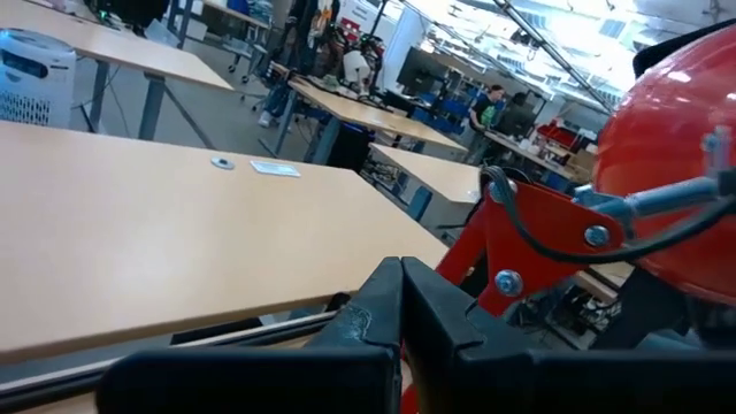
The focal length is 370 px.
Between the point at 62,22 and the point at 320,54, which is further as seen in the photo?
the point at 320,54

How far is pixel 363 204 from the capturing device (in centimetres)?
146.8

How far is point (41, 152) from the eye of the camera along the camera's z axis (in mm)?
860

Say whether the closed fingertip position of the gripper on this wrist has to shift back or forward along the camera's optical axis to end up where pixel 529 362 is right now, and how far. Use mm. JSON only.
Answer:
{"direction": "back", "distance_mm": 71}

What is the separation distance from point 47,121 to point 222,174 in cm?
52.4

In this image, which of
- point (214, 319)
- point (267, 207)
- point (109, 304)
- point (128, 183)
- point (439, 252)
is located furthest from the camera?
point (439, 252)

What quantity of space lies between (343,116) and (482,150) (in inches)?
118.09

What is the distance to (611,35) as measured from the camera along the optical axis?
4697mm

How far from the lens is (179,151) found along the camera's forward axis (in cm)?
117.9

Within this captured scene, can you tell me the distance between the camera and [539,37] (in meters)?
5.19

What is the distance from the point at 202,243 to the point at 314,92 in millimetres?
2604

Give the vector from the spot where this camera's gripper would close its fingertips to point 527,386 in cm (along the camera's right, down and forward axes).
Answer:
(0.6, 0.0, -7.1)

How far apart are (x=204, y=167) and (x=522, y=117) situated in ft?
16.70

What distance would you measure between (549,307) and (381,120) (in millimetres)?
2026

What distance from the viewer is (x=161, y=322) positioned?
0.59 meters

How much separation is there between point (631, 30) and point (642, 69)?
569.7cm

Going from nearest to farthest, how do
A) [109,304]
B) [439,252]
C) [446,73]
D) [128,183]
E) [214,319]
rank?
[109,304] → [214,319] → [128,183] → [439,252] → [446,73]

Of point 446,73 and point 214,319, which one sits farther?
point 446,73

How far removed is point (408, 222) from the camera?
149.2 centimetres

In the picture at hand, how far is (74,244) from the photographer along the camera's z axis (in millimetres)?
659

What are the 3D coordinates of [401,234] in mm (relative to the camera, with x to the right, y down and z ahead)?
(115, 87, 1364)

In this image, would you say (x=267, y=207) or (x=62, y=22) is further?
(x=62, y=22)

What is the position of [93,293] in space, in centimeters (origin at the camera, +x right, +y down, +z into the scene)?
(-43.9, 13.3, 58.5)

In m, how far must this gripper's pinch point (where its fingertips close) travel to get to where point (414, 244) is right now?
1.23

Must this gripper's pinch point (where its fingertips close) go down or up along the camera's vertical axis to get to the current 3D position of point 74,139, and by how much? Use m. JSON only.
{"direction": "up", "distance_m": 0.205}

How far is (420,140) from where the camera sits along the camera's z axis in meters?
3.35

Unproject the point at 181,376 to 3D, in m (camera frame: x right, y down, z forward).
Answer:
(-0.017, 0.015, 0.034)
